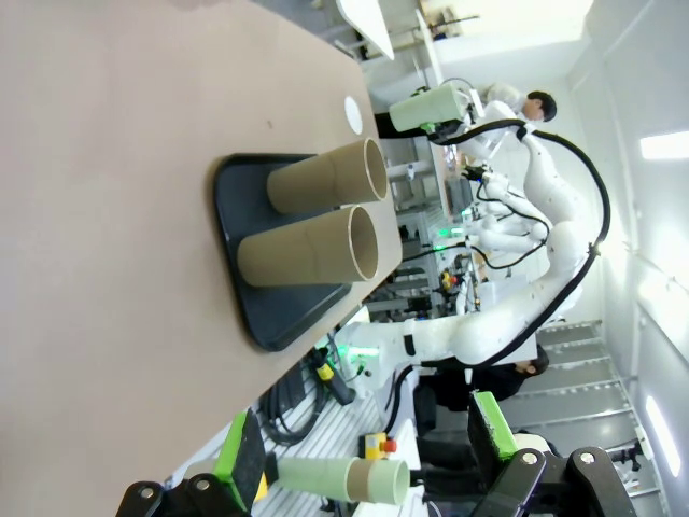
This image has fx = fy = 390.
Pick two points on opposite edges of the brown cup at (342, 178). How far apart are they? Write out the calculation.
Real size ≈ 16.9 cm
Opposite edges: (271, 201), (385, 165)
Size in pixels = √((385 − 271)² + (201 − 165)²) = 120 px
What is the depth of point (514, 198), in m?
2.190
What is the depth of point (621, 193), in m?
3.389
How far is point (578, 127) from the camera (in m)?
4.033
